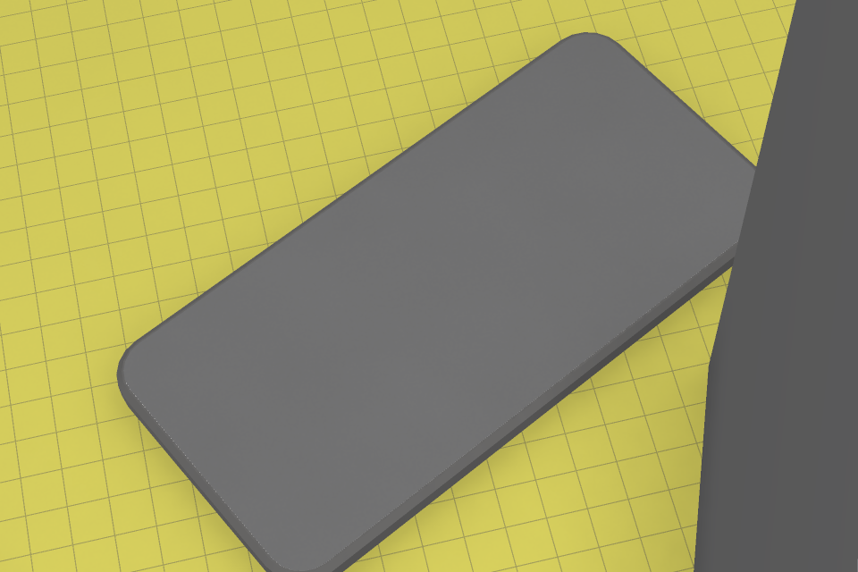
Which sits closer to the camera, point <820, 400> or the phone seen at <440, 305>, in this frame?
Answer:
point <820, 400>
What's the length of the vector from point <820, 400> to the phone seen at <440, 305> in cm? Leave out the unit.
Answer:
21.9
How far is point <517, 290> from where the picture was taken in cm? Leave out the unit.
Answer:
44.4
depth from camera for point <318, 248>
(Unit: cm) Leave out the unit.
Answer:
45.1
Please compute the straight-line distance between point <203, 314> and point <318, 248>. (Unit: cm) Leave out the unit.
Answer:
3.3
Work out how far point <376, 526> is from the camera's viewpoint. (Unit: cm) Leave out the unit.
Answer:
41.5
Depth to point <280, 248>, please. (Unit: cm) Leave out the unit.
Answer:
45.1
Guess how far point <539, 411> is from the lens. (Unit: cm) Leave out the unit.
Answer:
43.1
